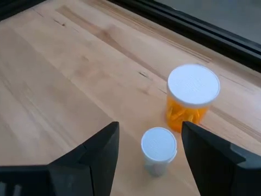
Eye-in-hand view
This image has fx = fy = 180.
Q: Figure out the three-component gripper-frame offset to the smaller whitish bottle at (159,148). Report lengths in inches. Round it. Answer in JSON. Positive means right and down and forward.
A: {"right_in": 0, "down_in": 1, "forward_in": 0}
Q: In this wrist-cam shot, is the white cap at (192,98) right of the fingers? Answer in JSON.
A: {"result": true}
